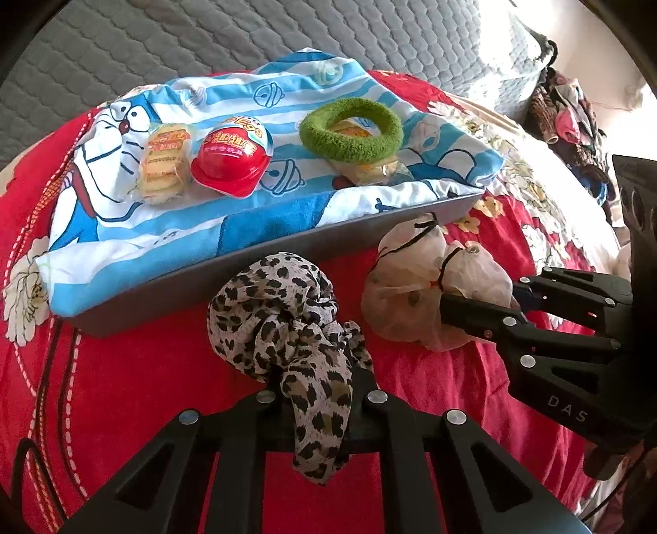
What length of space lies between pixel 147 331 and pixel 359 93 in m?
0.31

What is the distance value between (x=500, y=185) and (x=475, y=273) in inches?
8.41

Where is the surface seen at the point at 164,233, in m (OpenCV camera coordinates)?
(-0.105, -0.031, 0.141)

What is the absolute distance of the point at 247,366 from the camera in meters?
0.10

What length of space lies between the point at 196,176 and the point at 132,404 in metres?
0.14

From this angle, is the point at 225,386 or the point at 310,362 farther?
the point at 225,386

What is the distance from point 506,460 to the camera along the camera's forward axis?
4.4cm

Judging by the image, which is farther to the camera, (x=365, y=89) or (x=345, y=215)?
(x=365, y=89)

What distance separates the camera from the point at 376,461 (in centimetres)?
10.7

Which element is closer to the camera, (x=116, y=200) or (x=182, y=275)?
(x=182, y=275)

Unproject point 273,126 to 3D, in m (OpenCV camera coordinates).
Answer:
(-0.052, -0.154, 0.215)

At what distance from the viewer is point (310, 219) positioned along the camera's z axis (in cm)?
12.1

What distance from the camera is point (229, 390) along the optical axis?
0.11m

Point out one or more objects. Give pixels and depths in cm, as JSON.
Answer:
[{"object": "grey tray", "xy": [198, 282], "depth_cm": 11.3}, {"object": "cartoon towel", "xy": [255, 103], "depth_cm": 23.0}, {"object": "leopard scrunchie", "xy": [288, 312], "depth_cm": 9.9}]

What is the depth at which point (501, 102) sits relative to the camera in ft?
2.27

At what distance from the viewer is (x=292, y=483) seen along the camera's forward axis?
0.317 ft

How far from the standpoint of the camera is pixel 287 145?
0.20 metres
